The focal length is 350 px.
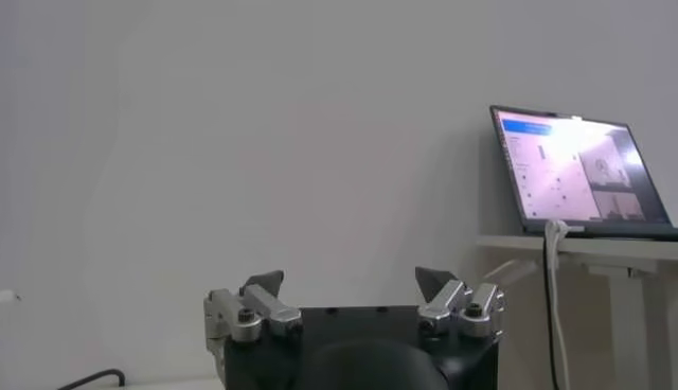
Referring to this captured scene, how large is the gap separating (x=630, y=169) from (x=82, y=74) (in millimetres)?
1030

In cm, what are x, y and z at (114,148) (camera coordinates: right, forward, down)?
(-33.6, 51.3, -7.8)

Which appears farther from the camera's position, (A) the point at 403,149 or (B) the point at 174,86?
(A) the point at 403,149

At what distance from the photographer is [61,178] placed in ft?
1.604

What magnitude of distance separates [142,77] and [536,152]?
27.81 inches

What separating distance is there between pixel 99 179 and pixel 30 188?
0.082m

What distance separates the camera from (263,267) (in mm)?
565

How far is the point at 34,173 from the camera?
480mm

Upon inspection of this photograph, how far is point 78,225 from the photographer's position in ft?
1.613

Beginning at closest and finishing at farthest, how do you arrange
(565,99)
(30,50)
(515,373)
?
(30,50) → (515,373) → (565,99)

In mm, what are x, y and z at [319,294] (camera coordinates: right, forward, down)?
(-37, 587, 156)

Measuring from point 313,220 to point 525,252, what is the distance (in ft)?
1.121

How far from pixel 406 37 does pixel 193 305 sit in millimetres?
618

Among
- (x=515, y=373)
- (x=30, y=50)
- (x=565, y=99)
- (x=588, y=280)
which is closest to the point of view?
(x=30, y=50)

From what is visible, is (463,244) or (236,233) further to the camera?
(463,244)

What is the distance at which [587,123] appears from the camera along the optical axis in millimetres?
754

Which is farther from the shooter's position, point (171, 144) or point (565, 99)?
point (565, 99)

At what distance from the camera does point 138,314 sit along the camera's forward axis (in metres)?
0.504

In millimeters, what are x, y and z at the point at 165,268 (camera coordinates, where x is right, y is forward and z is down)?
(-264, 521, 101)

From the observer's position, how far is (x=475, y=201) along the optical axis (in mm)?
702

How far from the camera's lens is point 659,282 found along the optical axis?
1.561 feet

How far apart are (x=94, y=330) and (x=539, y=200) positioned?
741 millimetres

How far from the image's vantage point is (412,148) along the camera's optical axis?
26.40 inches
